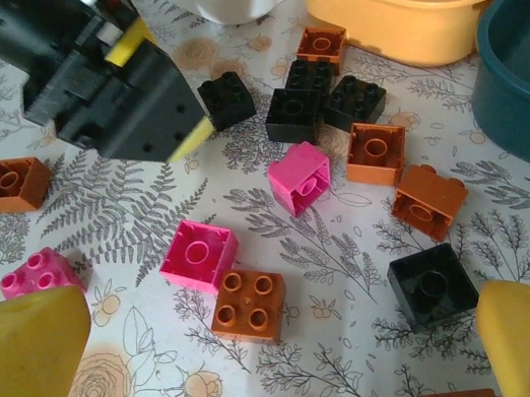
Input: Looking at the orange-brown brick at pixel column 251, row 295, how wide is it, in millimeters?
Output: 33 millimeters
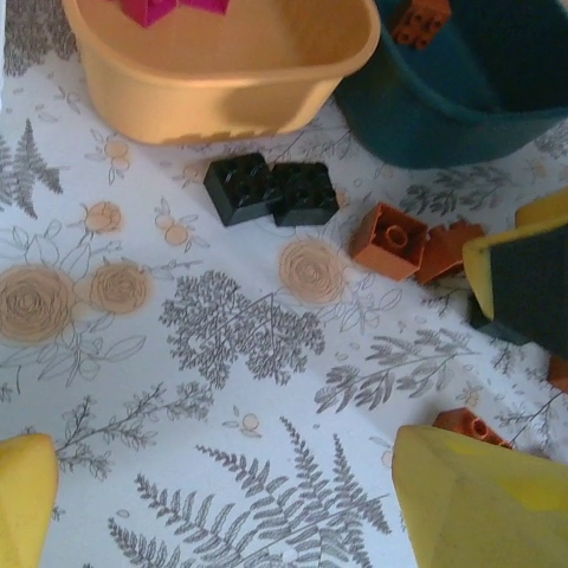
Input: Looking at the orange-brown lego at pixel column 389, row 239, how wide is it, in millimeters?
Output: 36 millimeters
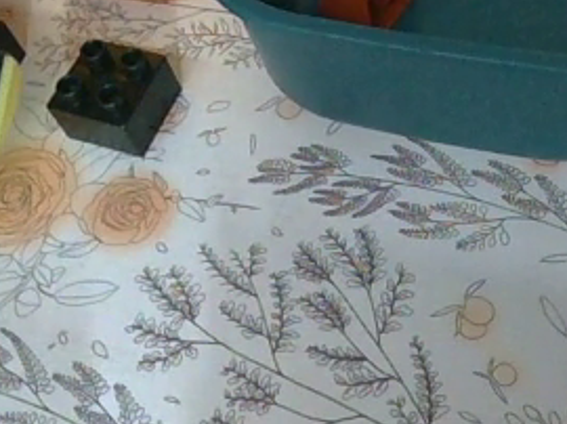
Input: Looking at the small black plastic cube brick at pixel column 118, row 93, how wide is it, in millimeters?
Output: 37 millimeters
